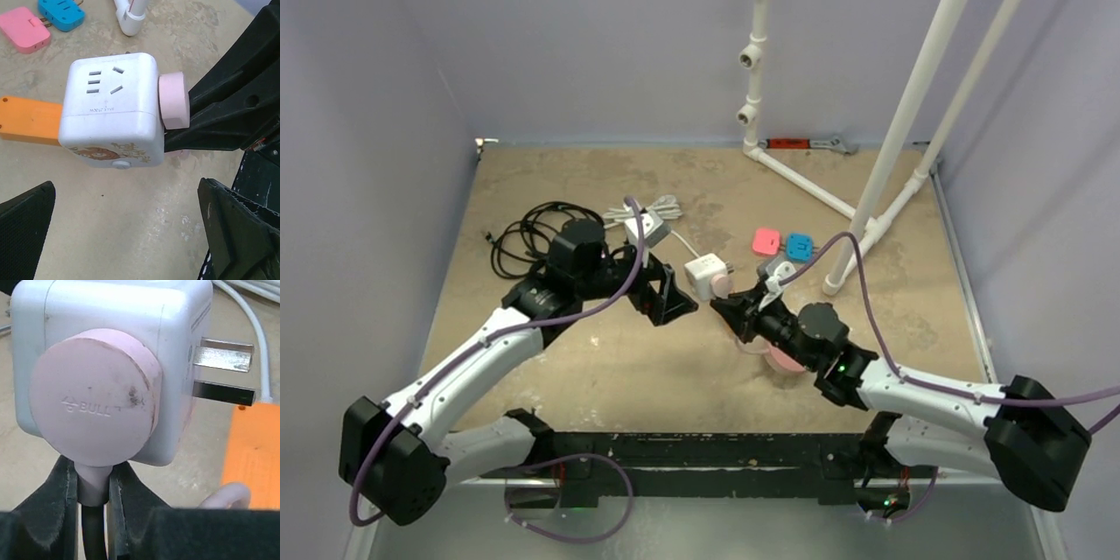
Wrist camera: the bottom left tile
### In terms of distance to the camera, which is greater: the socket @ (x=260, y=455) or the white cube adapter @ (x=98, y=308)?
The socket.

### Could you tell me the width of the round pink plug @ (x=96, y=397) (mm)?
34 millimetres.

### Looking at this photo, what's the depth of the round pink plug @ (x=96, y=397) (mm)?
102 millimetres.

